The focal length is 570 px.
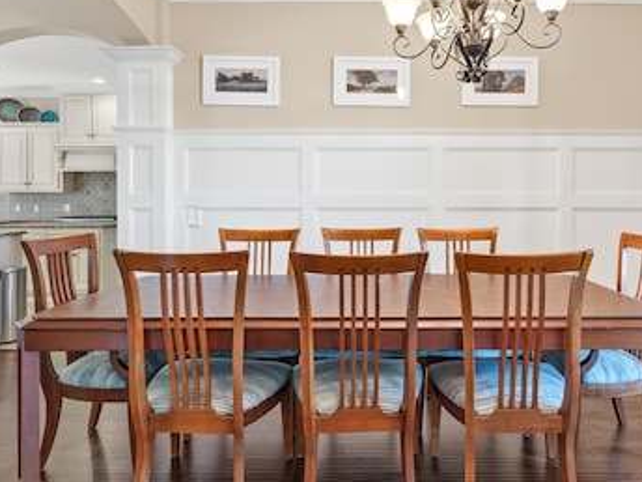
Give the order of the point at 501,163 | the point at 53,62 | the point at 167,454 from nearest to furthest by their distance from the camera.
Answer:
the point at 167,454 → the point at 501,163 → the point at 53,62

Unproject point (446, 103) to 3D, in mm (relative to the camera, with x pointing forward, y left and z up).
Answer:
(3914, -909, 985)

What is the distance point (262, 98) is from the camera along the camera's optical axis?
405 centimetres

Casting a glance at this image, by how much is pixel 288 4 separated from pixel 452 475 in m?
3.19

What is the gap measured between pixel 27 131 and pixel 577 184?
6.70m

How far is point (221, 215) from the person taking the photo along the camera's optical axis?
4165 millimetres

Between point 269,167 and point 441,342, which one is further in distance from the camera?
point 269,167

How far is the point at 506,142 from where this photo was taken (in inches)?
153

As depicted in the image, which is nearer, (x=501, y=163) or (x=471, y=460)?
(x=471, y=460)

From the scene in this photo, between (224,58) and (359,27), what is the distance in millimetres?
986

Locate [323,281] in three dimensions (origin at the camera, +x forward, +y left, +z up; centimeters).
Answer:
(265, -2, -18)

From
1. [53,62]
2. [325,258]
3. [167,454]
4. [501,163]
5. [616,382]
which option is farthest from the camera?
[53,62]

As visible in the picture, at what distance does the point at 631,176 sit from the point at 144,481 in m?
3.52

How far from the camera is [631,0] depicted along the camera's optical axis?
368cm

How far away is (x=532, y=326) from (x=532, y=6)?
2.83 m

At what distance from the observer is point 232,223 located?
4164 millimetres

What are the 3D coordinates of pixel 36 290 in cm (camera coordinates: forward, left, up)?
(237, 109, -18)

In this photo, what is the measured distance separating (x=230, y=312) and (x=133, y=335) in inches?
12.6

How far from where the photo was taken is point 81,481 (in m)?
2.47

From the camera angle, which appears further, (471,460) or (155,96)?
(155,96)

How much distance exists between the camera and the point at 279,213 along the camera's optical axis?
13.5 feet

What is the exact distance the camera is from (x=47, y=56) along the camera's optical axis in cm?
609

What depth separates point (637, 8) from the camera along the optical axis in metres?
3.69
